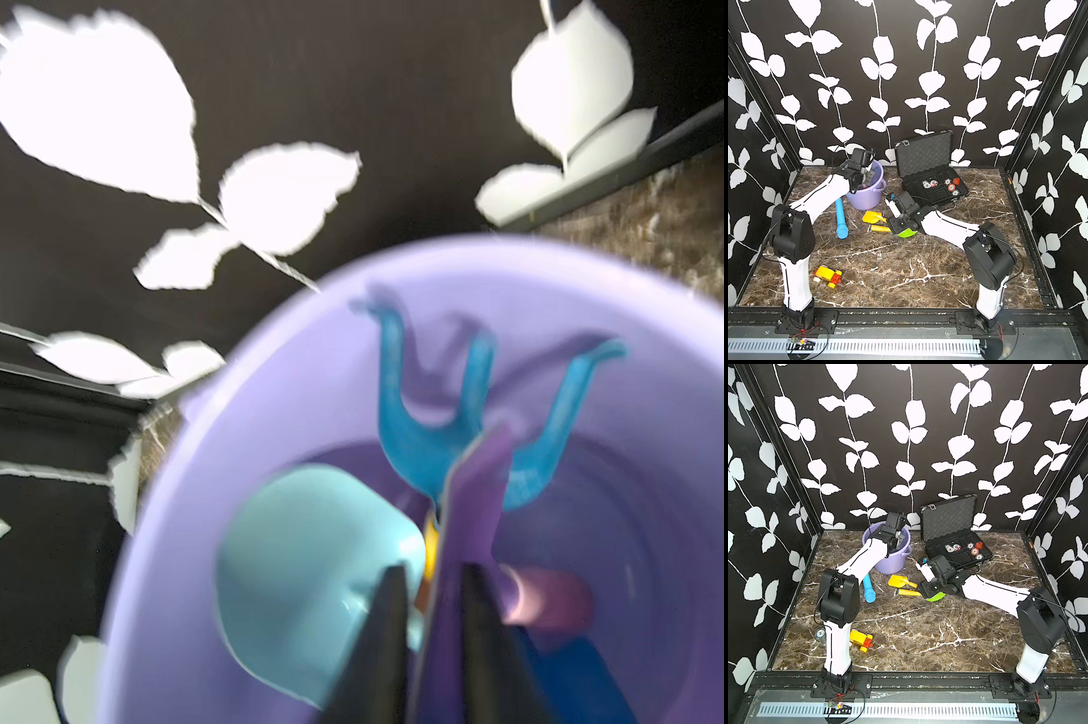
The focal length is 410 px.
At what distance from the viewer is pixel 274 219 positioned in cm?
31.2

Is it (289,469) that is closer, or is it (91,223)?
(289,469)

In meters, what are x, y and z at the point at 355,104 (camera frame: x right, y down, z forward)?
(-0.002, -0.143, 0.242)

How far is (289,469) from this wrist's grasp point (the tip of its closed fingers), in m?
0.091

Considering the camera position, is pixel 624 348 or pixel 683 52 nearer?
pixel 624 348

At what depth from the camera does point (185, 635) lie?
15.1 cm

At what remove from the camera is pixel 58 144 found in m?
0.254

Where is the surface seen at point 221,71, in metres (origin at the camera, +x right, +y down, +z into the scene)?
(-0.071, -0.142, 0.224)

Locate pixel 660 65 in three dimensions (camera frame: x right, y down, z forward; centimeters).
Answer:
(19.1, -17.8, 22.6)

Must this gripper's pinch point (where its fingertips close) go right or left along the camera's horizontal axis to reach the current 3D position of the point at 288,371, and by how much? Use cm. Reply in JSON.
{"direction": "left", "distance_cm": 4.1}

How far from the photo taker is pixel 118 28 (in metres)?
0.206

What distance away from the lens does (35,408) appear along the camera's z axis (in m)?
0.460

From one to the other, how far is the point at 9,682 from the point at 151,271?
1.113ft

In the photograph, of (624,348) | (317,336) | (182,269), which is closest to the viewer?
(624,348)

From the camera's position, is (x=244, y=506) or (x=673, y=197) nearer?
(x=244, y=506)

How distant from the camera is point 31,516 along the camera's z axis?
44.2 cm

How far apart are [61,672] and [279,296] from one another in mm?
368

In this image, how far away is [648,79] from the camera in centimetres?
23.3

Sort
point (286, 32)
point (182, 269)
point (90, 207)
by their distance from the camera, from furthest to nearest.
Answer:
1. point (182, 269)
2. point (90, 207)
3. point (286, 32)

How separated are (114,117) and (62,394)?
0.325 metres

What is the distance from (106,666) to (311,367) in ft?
0.342

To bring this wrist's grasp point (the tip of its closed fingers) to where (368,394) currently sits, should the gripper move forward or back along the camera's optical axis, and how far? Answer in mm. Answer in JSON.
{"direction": "forward", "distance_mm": 77}

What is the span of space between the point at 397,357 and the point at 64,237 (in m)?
0.280

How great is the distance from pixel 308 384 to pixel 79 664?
1.443 feet

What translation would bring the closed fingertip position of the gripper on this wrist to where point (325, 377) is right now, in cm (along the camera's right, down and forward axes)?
(-2.9, -4.3, 6.3)

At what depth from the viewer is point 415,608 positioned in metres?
0.149

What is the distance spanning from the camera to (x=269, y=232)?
1.060ft
